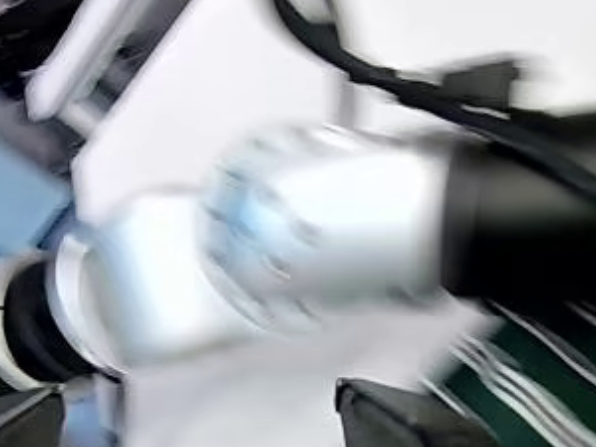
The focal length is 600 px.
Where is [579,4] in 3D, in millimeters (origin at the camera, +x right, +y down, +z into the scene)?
(136, -104, 342)

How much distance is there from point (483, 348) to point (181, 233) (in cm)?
13.2

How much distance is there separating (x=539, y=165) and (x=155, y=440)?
29.5cm

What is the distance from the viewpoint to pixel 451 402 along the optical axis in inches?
9.79

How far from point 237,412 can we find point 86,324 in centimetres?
13.2

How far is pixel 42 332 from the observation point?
25.5cm

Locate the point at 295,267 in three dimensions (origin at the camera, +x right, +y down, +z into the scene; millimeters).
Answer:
(-1, 15, 209)

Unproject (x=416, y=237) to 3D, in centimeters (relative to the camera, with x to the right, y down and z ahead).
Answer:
(3.7, 0.5, 20.1)

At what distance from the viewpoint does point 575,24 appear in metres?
0.337

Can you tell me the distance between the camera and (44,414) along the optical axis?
0.277 feet

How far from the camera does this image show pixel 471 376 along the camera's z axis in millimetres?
251

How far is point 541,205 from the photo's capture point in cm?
19.2

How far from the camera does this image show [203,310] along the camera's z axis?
22.6cm

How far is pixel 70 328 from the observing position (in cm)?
24.6

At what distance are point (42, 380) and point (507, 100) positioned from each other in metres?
0.221

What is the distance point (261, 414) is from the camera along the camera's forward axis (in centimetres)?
32.7
